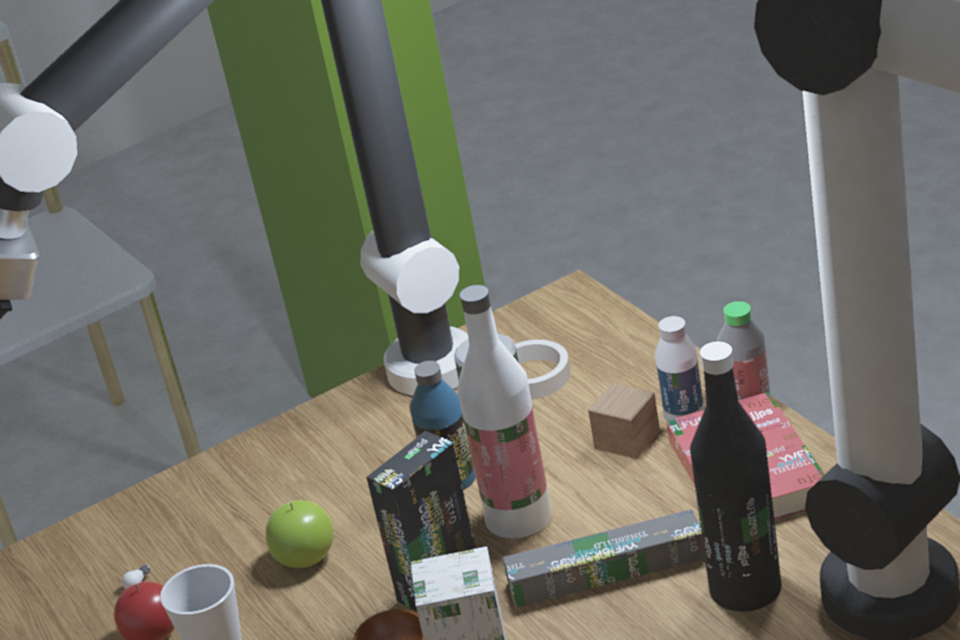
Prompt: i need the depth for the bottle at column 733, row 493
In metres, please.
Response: 1.96 meters.

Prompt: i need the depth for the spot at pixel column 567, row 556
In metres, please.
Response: 2.11 meters.

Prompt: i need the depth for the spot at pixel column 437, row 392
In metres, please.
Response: 2.23 meters.

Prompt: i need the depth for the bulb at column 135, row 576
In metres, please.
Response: 2.24 meters.

